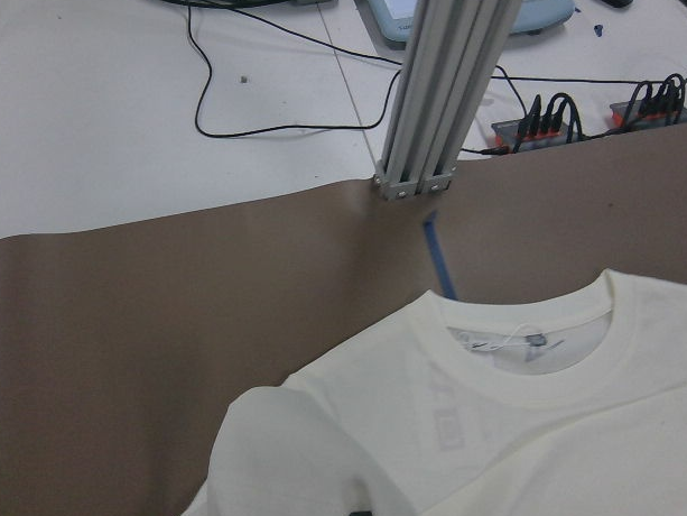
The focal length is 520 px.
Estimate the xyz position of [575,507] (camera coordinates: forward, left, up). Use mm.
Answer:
(374, -168, -180)

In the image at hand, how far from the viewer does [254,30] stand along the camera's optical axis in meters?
0.76

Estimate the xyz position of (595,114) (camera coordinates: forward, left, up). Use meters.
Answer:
(0.738, -0.356, 0.202)

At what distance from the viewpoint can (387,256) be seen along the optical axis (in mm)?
464

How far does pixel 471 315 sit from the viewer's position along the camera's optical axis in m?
0.44

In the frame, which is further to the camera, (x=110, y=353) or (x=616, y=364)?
(x=616, y=364)

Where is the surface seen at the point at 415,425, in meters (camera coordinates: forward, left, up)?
(0.392, -0.054, -0.127)

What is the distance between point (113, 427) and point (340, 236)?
236 millimetres

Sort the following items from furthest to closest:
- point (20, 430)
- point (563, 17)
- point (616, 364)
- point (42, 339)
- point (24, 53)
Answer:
1. point (563, 17)
2. point (24, 53)
3. point (616, 364)
4. point (42, 339)
5. point (20, 430)

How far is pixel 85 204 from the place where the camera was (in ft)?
1.92

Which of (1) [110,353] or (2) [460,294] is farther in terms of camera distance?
(2) [460,294]

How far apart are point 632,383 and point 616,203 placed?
0.19 meters

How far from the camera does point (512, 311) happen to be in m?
0.45

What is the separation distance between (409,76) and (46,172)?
0.45 metres

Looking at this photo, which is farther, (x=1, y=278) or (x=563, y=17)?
(x=563, y=17)

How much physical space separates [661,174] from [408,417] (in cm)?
38.4

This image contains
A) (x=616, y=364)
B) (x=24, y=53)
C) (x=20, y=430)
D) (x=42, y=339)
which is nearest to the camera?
(x=20, y=430)

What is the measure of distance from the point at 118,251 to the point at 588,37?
2.527 feet

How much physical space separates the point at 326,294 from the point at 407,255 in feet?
0.27

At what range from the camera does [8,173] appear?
59.8 centimetres

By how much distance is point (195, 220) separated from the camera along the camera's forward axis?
1.523ft

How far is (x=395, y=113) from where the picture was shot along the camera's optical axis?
1.342 ft

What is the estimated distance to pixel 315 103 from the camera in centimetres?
69.9
